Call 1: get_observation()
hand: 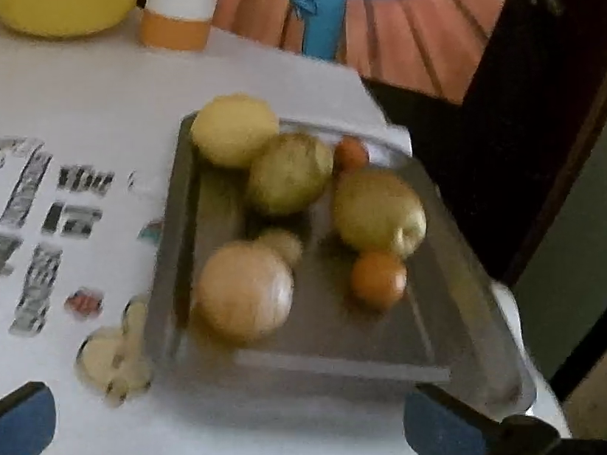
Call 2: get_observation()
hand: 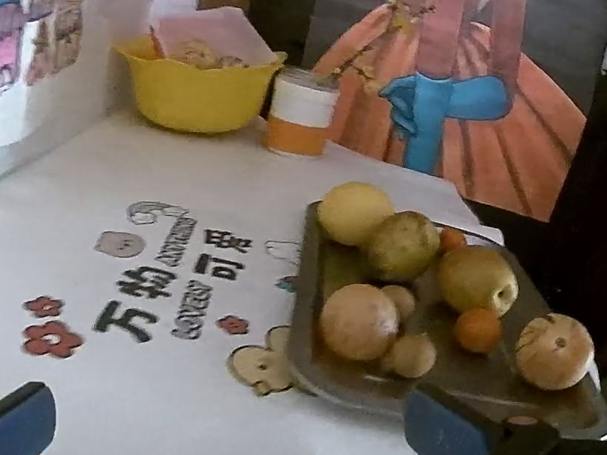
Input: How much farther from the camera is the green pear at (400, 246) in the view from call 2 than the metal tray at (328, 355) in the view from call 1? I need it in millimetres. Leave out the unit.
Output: 115
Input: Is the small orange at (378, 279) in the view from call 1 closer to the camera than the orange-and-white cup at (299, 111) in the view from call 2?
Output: yes
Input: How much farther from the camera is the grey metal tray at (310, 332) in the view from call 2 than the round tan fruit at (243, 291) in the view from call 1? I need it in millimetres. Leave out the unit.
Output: 45
